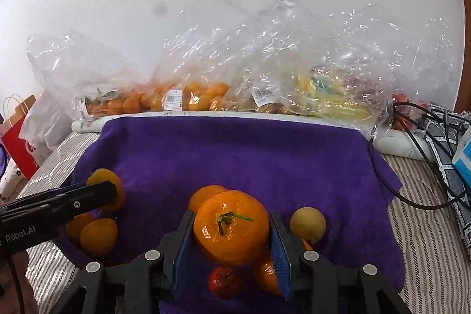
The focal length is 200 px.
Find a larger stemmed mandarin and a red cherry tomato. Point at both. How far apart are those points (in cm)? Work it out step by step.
Larger stemmed mandarin: at (232, 230), depth ~ 9.8 cm
Red cherry tomato: at (225, 283), depth ~ 11.3 cm
Difference in the image plane ~ 4.2 cm
Depth difference = 11.3 - 9.8 = 1.5 cm
Straight-line distance = sqrt(difference in the image plane**2 + depth difference**2) = sqrt(4.2**2 + 1.5**2) = 4.5 cm
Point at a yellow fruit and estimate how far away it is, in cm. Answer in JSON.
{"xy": [308, 224], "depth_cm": 13.1}
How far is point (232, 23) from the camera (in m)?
0.273
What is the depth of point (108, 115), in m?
0.348
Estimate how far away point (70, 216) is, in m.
0.106
